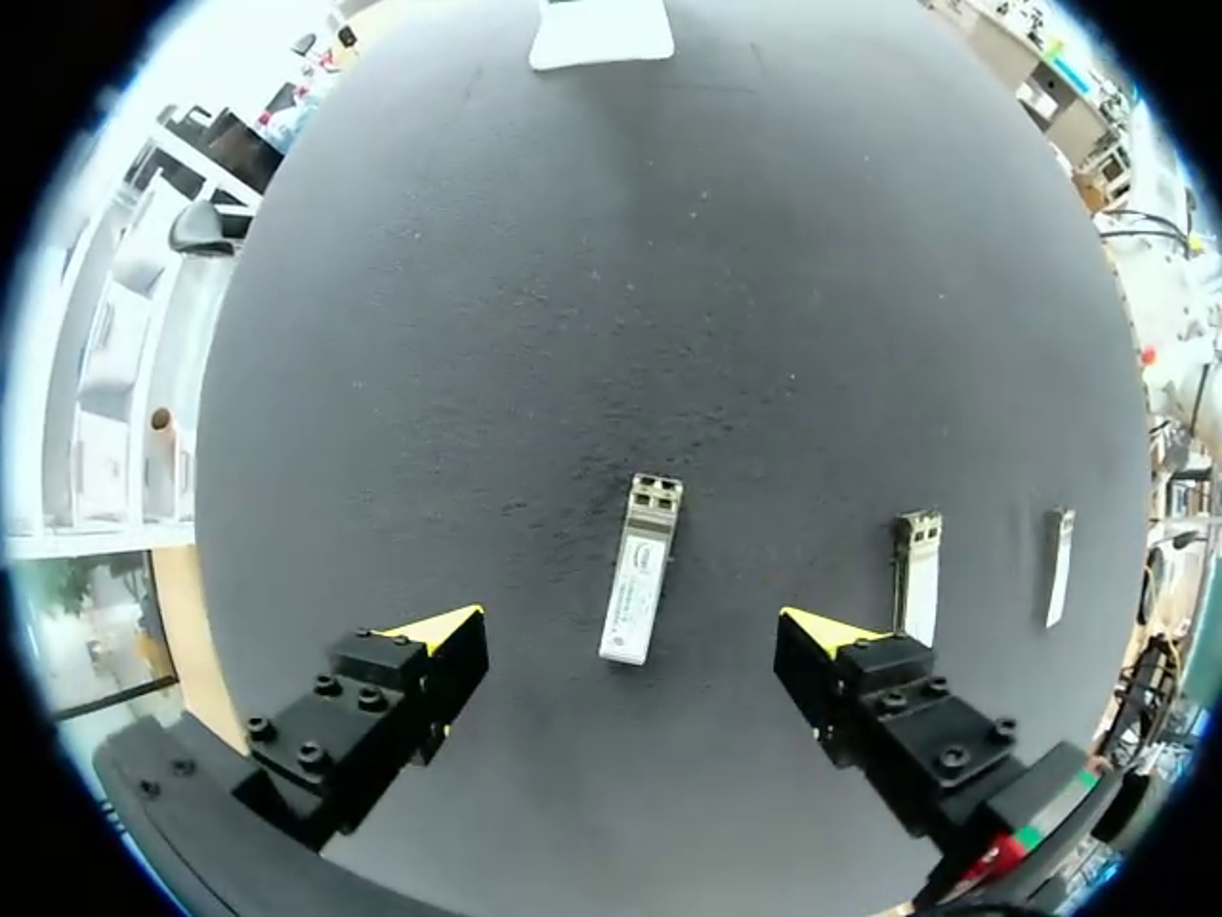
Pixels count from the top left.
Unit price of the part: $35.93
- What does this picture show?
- A fisheye view of an open black gripper over a dark grey surface with three small metallic modules on it.
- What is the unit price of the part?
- $35.93
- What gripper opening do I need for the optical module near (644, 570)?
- roughly 14 mm
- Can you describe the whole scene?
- Two black gripper fingers with yellow tips reach in over a dark grey work surface, where three slim metallic modules with pale labels lie. A white object sits at the far edge of the surface. Cluttered shelves and lab equipment surround it, all bent by a fisheye lens.
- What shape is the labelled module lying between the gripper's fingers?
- A long, thin rectangle
